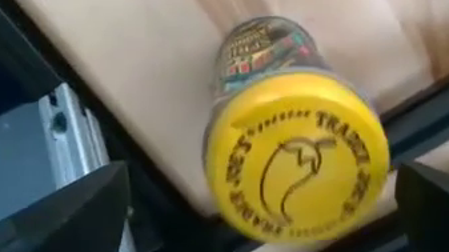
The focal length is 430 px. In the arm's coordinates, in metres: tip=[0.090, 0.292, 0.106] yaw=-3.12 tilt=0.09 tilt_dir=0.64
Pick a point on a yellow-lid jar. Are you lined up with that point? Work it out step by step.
Yellow-lid jar: at (297, 167)
Going straight down, the gripper lands at: (271, 171)
Error right in the image ~ 0.007 m
Error up in the image ~ 0.001 m
Image right, in the arm's axes = (cos(yaw), sin(yaw)) = (cos(-3.12), sin(-3.12)) = (-1.000, -0.022)
Image up, in the arm's axes = (-sin(yaw), cos(yaw)) = (0.022, -1.000)
Move = error right * image right + error up * image up = 0.007 * (-1.000, -0.022) + 0.001 * (0.022, -1.000) = (-0.007, -0.001) m
Goal = tip + move = (0.090, 0.292) + (-0.007, -0.001) = (0.083, 0.291) m
Distance to move = sqrt((-0.007)**2 + (-0.001)**2) = 0.007 m
Lined up (within 0.02 m)? 0.007 < 0.02, so yes
